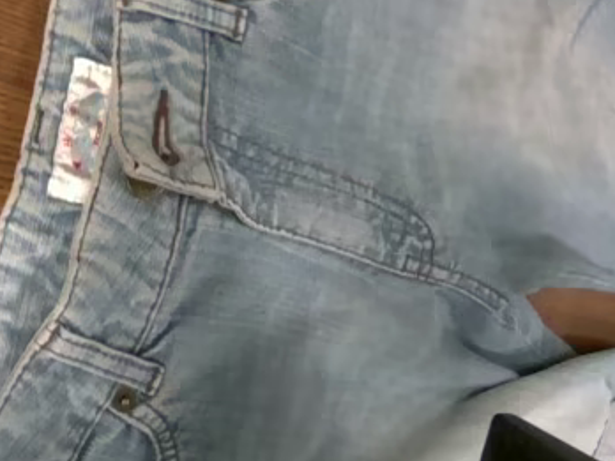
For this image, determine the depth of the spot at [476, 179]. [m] 0.349 m
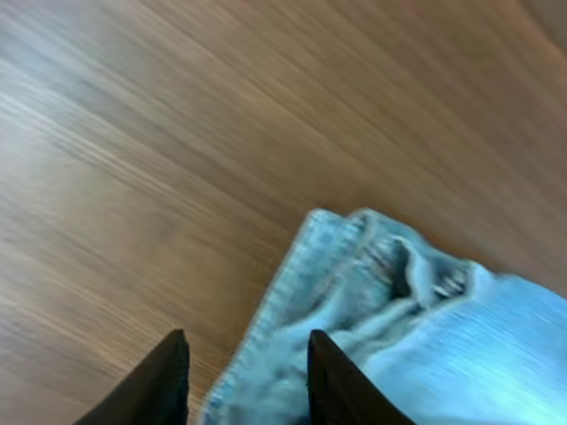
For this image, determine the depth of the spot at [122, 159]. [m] 0.223 m
